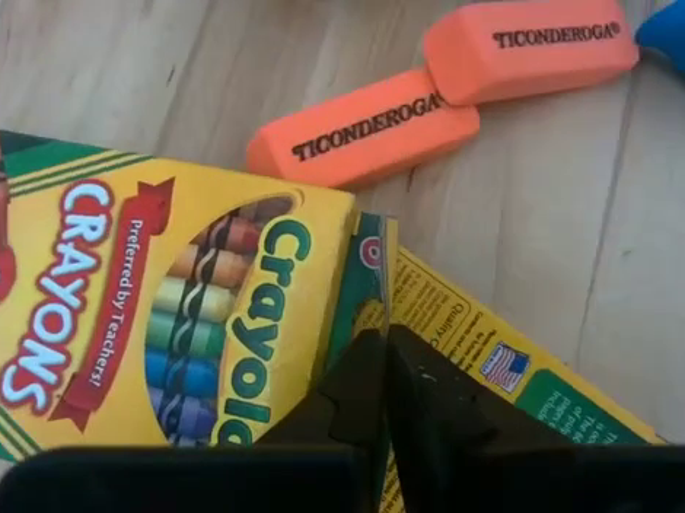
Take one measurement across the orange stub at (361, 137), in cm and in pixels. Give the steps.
Physical span ≈ 2.1 cm
Opposite edges: (345, 95), (377, 178)
Span in pixels = √((377 − 345)² + (178 − 95)²) = 89 px
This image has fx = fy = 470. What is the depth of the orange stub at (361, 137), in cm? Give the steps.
Distance = focal length × physical span / span in pixels = 470 × 2.1 / 89 = 11.1 cm
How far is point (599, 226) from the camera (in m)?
0.124
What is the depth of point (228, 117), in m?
0.123
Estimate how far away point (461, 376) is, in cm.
7.9
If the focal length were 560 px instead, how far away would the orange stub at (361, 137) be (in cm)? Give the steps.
Distance = focal length × physical span / span in pixels = 560 × 2.1 / 89 = 13.2 cm
